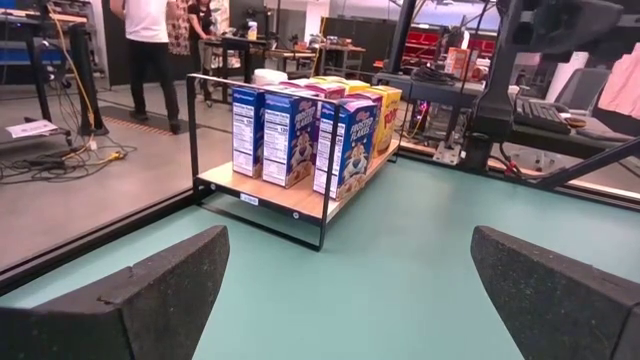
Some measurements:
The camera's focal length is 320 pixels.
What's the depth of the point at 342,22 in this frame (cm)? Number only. 450.4
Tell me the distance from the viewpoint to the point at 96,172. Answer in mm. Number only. 2357
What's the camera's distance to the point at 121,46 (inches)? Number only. 154.3
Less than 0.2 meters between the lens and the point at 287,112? No.
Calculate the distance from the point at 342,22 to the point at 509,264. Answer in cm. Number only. 496.8
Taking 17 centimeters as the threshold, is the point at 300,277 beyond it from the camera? Yes.
